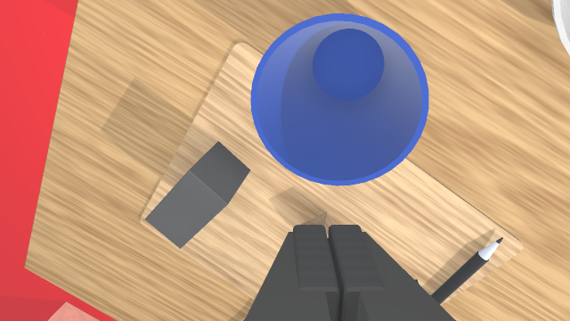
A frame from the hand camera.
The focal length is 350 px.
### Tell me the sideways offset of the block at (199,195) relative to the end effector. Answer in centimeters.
Left 7 cm.

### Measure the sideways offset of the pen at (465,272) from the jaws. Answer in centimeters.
Right 15 cm.

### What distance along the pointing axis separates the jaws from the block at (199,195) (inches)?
7 in.

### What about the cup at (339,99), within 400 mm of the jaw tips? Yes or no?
Yes.

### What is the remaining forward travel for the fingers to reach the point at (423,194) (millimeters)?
199 mm.

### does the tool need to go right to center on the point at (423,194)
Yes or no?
Yes.

